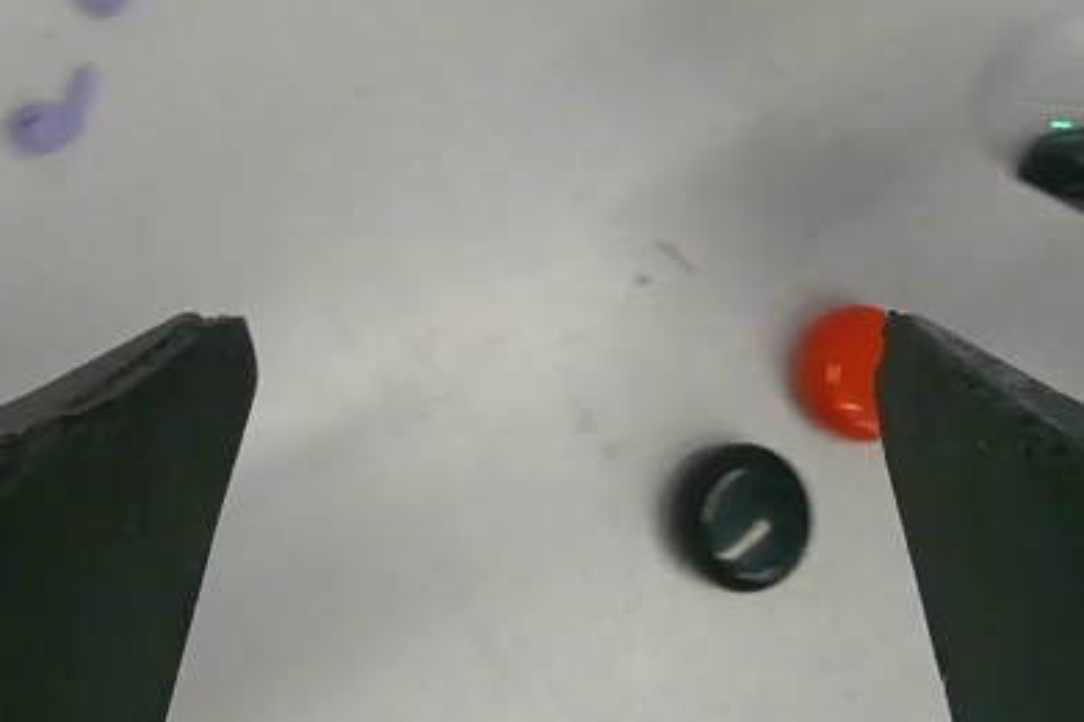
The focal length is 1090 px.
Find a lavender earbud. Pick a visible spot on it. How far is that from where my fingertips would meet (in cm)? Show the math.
Where the fingertips would meet: at (554, 336), depth ≈ 14.9 cm
Lavender earbud: at (40, 125), depth ≈ 32.2 cm
Ahead = object depth - fingertip depth = 32.2 - 14.9 = 17.3 cm
Right of the fingertips ≈ -15.3 cm
Down from the fingertips ≈ -4.1 cm
Distance = √(ahead² + right² + down²) = √(17.3² + (-15.3)² + (-4.1)²) = 23.5 cm
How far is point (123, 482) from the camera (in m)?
0.110
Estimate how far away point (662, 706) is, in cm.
35.6
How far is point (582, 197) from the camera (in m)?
0.383
